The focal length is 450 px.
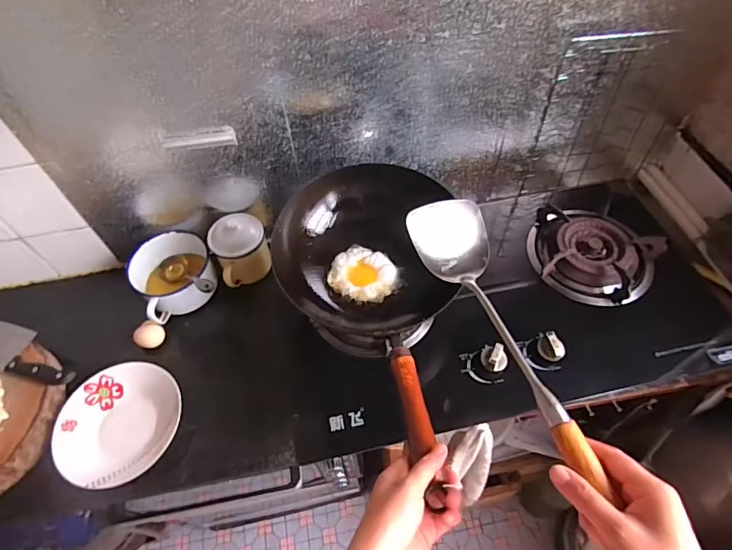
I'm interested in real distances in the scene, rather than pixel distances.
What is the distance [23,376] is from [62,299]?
9.81 inches

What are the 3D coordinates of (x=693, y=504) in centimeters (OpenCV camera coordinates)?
(74.7, 52.4, 102.4)

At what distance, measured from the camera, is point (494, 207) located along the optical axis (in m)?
1.038

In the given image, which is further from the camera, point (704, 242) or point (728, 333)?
point (704, 242)

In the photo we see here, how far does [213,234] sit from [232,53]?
0.319 meters

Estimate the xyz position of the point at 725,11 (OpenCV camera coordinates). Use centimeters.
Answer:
(59.6, -43.5, 74.2)

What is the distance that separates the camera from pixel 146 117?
0.685 m

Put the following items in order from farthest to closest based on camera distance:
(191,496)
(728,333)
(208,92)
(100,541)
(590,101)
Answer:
(191,496) > (100,541) > (590,101) > (728,333) > (208,92)

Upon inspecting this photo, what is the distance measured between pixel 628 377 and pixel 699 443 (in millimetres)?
411

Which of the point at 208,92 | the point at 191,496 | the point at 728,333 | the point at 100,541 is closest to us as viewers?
the point at 208,92

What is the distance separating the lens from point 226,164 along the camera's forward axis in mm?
776

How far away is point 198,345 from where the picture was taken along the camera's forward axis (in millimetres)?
853

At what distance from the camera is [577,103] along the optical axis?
0.810m

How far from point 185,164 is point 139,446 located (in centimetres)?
46.5

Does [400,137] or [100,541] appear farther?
[100,541]

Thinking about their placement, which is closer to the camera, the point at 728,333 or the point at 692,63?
the point at 728,333

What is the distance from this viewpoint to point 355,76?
0.695 meters

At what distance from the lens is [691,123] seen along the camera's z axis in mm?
864

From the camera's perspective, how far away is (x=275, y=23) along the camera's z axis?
1.996 feet

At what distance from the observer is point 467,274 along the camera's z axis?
19.97 inches

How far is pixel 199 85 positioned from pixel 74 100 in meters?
0.180

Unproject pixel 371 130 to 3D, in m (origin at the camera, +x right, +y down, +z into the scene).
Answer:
(0.010, -0.252, 0.780)

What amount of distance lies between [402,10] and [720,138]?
64.2 cm
